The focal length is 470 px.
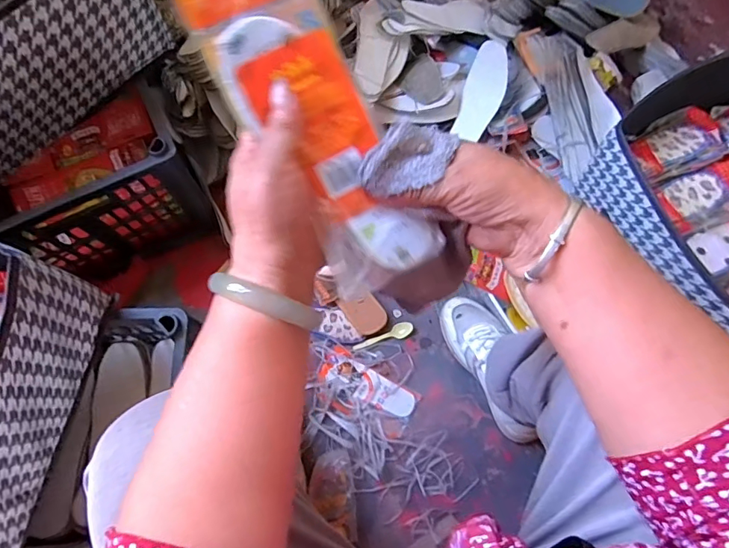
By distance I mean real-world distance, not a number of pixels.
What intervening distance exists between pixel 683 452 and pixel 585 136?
0.621 meters

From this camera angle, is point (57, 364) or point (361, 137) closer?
point (361, 137)

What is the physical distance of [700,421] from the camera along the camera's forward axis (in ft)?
0.895

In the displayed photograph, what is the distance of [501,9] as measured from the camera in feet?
2.769

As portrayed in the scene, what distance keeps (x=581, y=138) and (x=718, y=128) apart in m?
0.174

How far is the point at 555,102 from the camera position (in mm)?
770

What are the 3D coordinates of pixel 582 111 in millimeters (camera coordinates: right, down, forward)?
(358, -268, 777)

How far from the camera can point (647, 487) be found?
29.8 centimetres

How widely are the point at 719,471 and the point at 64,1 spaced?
2.273 ft

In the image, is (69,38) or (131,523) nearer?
(131,523)

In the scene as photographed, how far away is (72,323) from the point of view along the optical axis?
1.530ft

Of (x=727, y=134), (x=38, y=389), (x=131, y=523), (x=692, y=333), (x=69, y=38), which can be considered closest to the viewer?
(x=131, y=523)

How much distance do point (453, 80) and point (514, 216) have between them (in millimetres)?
580

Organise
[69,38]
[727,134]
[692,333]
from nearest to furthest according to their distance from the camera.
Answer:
[692,333], [69,38], [727,134]

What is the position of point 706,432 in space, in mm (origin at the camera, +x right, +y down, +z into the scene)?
(185, 85, 269)

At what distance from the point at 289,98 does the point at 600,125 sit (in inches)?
26.58

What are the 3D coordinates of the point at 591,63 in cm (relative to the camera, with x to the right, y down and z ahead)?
(40.0, -37.3, 83.1)

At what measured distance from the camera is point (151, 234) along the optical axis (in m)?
0.792

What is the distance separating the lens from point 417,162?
303 millimetres

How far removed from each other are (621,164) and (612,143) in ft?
0.102

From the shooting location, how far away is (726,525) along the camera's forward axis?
0.876 feet

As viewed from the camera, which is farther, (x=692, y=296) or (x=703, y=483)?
(x=692, y=296)

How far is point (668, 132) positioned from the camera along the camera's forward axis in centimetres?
67.6
